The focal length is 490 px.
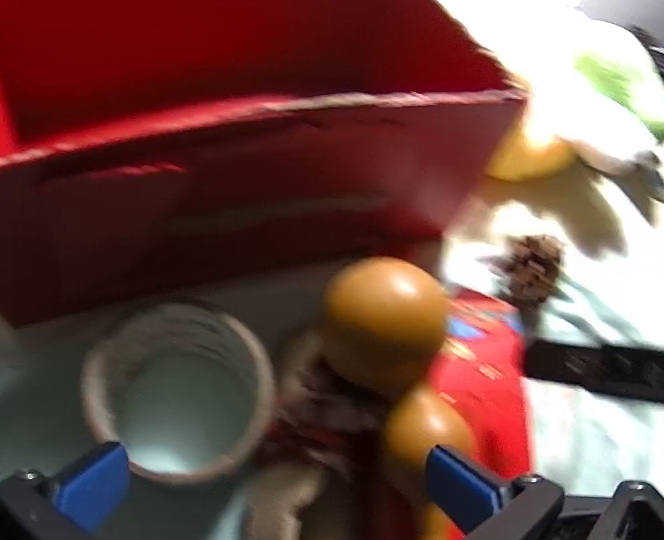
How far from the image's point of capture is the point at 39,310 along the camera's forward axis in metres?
0.235

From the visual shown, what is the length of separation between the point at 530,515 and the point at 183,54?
0.362 metres

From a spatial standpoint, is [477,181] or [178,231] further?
[477,181]

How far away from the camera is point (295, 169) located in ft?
0.708

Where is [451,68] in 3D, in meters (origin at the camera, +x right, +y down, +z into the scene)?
(0.074, -0.123, 0.275)

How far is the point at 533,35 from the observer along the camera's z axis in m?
0.489

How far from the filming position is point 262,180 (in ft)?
0.705

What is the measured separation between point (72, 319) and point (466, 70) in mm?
266

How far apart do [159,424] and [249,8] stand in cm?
28.8

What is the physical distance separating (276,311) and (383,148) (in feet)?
0.358

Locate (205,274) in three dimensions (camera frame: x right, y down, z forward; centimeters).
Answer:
(-7.0, 0.2, 26.6)

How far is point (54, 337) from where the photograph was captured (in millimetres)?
239

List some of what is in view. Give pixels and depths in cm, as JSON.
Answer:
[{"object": "brown gourd", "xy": [389, 320], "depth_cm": 17.8}, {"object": "open red cardboard box", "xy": [201, 155], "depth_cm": 18.6}, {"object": "tape roll", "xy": [178, 398], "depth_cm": 23.7}, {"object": "pine cone", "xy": [533, 263], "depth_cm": 29.9}, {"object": "flat red gift box", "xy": [485, 366], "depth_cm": 22.7}]

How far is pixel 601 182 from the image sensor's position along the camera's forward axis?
16.01 inches

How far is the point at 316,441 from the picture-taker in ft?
0.656

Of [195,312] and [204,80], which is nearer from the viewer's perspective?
[195,312]

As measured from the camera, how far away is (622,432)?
27.8 cm

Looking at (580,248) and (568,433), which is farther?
(580,248)
